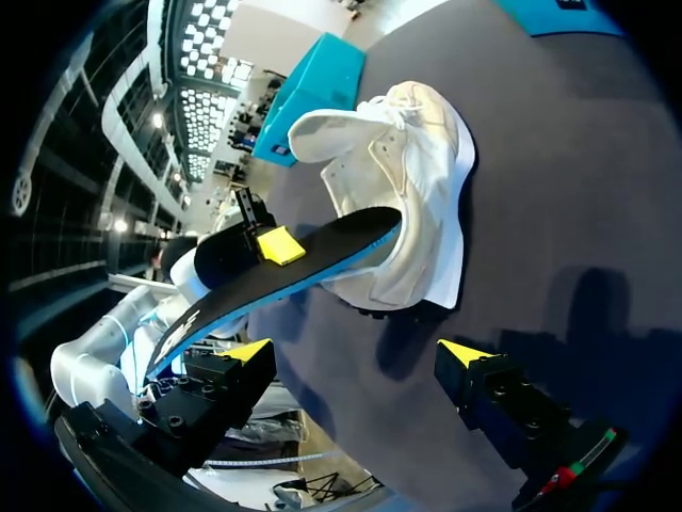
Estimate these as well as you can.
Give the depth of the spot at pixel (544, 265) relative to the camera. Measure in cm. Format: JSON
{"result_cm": 14}
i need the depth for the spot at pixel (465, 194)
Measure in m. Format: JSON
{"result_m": 0.21}
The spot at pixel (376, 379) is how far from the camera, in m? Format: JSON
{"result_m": 0.26}
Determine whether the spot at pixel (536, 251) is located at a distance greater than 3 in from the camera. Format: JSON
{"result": true}
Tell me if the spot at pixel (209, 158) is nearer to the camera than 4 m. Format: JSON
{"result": false}
